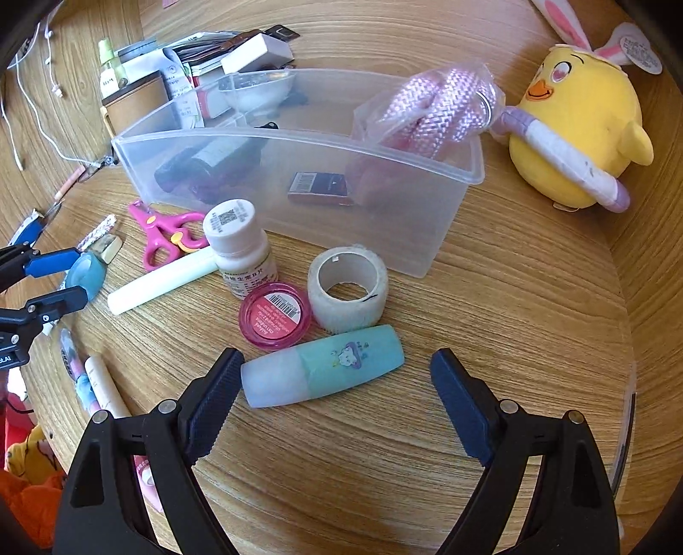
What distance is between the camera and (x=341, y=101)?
211mm

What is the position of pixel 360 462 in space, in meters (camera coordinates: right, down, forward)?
(0.010, 0.076, 0.093)

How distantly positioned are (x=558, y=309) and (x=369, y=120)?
164 millimetres

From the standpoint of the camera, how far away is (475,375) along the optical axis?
113mm

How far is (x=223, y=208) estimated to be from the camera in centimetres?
11.0

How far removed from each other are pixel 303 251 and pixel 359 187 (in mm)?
63

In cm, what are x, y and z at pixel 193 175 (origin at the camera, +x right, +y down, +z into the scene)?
(-9.4, -7.1, 14.4)

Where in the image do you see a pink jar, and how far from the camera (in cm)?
[275, 316], 12.2 cm

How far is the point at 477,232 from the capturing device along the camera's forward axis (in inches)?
6.58

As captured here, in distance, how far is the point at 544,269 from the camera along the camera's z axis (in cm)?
14.8

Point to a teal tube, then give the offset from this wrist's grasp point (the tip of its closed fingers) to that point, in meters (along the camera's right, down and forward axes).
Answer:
(324, 367), offset (-0.006, -0.002, -0.023)

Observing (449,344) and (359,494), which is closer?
(359,494)

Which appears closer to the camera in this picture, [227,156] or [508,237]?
[227,156]

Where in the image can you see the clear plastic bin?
(299, 187)

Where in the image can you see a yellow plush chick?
[572, 123]

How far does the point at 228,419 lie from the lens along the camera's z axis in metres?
0.103

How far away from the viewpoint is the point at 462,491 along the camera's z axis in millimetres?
80

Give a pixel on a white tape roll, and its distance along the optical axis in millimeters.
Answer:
[348, 288], 143 millimeters

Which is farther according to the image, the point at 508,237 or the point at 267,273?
the point at 508,237

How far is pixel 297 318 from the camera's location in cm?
12.2

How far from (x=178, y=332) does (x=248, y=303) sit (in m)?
0.049

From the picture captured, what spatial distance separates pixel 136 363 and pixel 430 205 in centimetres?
17.5
